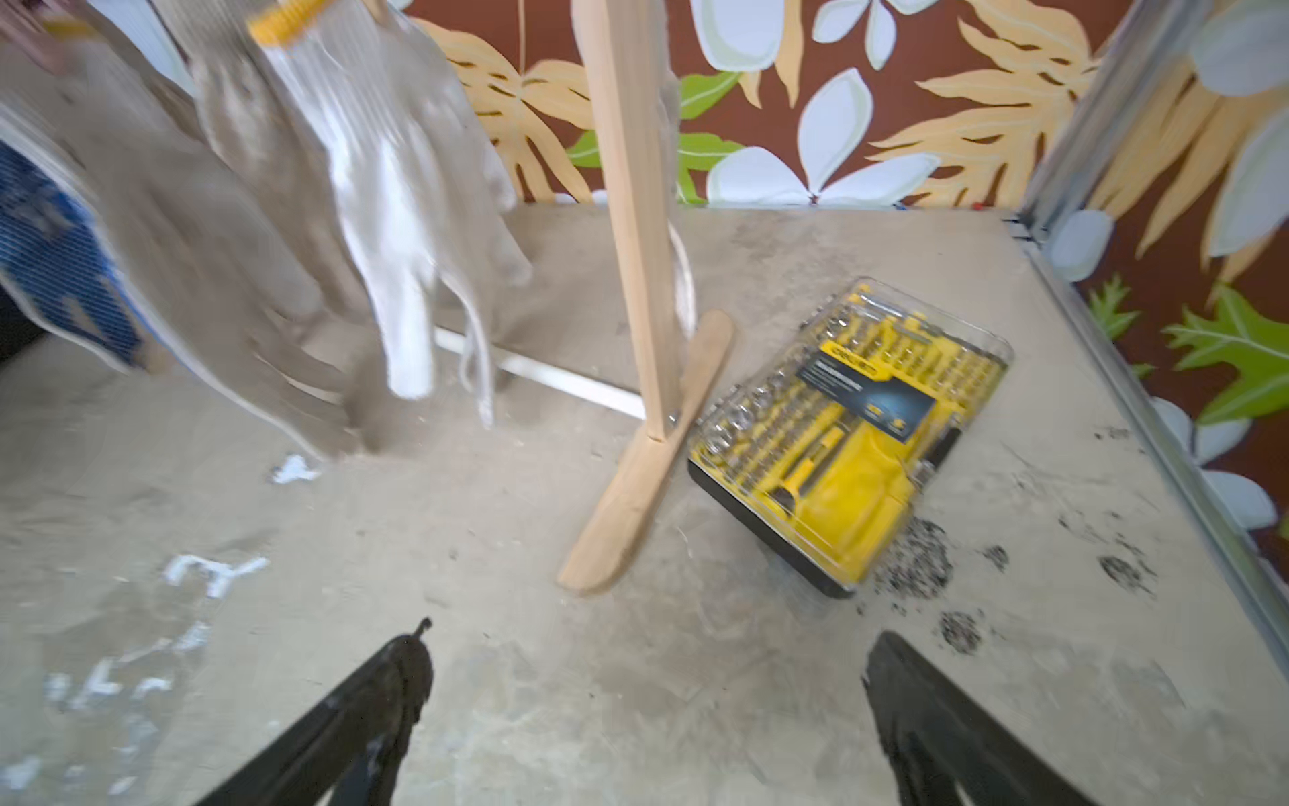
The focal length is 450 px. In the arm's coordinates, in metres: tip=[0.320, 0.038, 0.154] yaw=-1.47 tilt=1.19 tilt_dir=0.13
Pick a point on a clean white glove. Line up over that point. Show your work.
Clean white glove: at (208, 266)
Going straight down, the gripper lands at: (665, 750)
Gap right in the picture ≈ -0.234 m
Gap up in the picture ≈ 0.179 m
Picture right, in the arm's axes = (cos(yaw), sin(yaw)) = (cos(-1.47), sin(-1.47)) = (0.101, -0.995)
Picture up, in the arm's axes = (-sin(yaw), cos(yaw)) = (0.995, 0.101)
Move = gap right × picture right + gap up × picture up = -0.234 × (0.101, -0.995) + 0.179 × (0.995, 0.101) = (0.154, 0.251) m
Target = tip + move = (0.320, 0.038) + (0.154, 0.251) = (0.474, 0.289) m
Length of the move = √(0.154² + 0.251²) = 0.294 m
Already lined up (within 0.02 m)? 0.294 ≥ 0.02, so no
